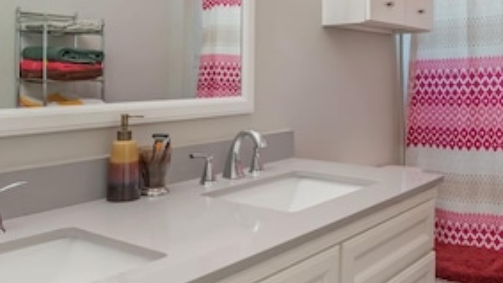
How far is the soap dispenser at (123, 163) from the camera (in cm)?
121.6
